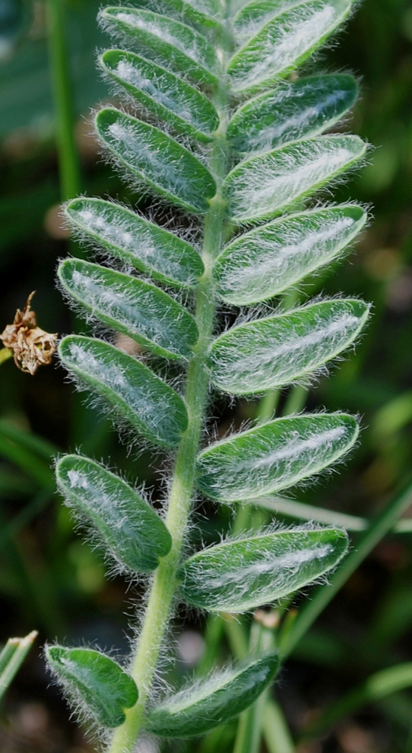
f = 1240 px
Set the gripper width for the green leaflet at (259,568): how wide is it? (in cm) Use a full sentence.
Side to side, the width of the green leaflet at (259,568) is about 0.6 cm.
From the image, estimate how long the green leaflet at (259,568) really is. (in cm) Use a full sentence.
The length of the green leaflet at (259,568) is about 1.6 cm.
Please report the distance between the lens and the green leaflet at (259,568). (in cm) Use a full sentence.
The depth of the green leaflet at (259,568) is 11.1 cm.
